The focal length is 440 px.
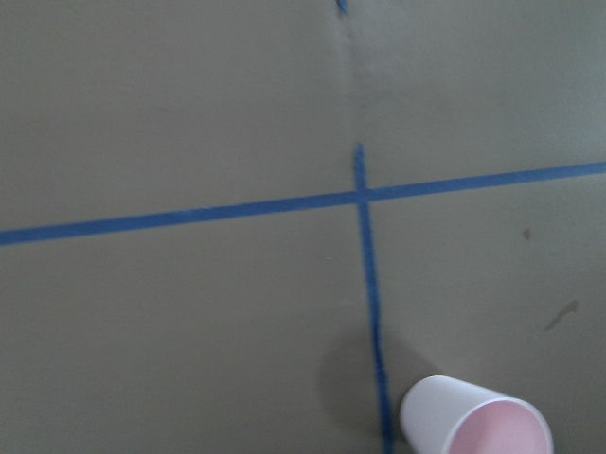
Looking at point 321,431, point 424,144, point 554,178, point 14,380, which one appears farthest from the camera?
point 554,178

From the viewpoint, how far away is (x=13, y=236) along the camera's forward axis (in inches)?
11.68

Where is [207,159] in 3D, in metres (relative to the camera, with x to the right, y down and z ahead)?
(-0.071, -0.052, 0.325)

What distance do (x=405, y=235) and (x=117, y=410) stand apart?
0.818ft

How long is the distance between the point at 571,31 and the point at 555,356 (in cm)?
29.0

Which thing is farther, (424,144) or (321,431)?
(424,144)

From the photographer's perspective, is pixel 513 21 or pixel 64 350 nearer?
pixel 64 350

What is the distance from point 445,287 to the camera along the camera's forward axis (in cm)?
36.1

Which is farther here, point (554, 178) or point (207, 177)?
point (554, 178)

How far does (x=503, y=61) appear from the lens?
0.38m

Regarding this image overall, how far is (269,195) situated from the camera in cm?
33.3

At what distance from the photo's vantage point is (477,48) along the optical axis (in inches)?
14.75

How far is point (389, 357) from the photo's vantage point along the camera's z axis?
349 mm

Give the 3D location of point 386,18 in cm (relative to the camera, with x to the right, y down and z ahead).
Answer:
(6.8, -17.2, 35.8)

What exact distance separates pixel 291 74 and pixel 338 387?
0.802 ft

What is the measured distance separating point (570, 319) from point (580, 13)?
276 mm

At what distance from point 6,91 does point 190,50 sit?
128 millimetres

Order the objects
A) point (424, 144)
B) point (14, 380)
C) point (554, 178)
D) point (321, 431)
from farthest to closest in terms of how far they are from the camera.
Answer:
point (554, 178) → point (424, 144) → point (321, 431) → point (14, 380)

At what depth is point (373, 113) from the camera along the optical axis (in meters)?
0.35

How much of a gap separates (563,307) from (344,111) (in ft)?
0.84

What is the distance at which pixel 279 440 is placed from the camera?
0.33 metres

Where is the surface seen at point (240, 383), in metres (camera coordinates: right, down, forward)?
(-0.046, 0.114, 0.324)

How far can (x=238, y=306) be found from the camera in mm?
326
